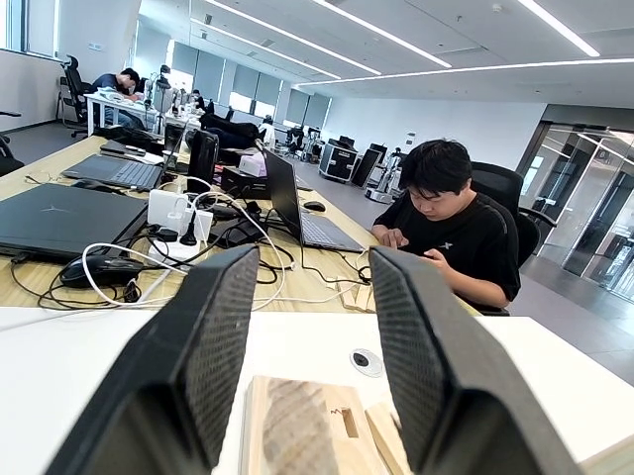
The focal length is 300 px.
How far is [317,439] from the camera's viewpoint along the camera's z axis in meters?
0.306

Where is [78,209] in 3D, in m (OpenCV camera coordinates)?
(-0.505, -0.076, 0.644)

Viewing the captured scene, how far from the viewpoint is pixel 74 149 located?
44.55 inches

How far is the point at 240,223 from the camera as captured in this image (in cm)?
80.6

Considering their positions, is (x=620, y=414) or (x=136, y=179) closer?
(x=620, y=414)

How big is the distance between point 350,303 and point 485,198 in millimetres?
644

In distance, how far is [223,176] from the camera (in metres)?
1.248

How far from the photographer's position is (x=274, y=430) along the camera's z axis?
301 millimetres

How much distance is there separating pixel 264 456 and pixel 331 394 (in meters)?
0.107

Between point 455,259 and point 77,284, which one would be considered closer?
point 77,284

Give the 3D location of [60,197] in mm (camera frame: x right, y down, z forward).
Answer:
(-568, -106, 672)

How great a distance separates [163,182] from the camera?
1094mm

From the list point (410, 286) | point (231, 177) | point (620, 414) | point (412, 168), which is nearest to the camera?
point (410, 286)

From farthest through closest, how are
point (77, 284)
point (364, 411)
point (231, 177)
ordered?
point (231, 177), point (77, 284), point (364, 411)

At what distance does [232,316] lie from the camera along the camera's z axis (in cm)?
7.7

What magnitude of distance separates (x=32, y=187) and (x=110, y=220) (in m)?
0.270

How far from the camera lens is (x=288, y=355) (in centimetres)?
44.4

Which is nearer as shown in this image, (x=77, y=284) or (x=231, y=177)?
(x=77, y=284)

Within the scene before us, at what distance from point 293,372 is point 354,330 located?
6.88 inches

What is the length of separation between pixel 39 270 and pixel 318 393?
1.519 feet

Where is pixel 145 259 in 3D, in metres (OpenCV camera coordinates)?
(-0.321, 0.028, 0.570)

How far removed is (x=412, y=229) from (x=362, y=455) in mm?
859

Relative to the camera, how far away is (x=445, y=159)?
85.2 cm
